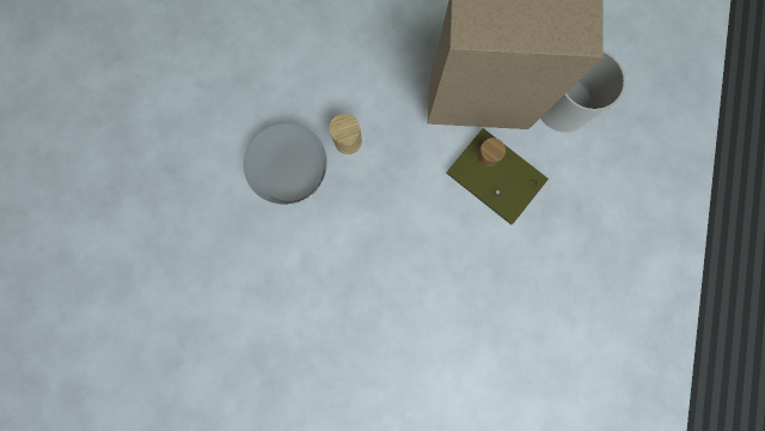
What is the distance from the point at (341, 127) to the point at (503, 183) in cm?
25.2

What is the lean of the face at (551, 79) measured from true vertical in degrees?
0

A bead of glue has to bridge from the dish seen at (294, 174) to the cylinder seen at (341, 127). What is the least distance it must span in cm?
1.6

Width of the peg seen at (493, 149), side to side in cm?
3.5

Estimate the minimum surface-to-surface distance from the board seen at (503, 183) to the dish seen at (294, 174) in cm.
17.7

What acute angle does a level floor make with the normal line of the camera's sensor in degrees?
83

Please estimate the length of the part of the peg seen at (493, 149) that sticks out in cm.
2.8

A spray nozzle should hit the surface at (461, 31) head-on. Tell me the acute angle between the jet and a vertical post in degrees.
0

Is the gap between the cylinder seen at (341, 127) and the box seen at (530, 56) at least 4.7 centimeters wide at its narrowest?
yes

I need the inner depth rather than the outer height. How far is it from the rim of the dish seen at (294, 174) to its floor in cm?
3.3

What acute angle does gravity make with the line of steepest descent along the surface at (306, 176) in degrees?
90

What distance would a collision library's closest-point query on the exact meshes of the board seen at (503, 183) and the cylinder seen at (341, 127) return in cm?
13.5

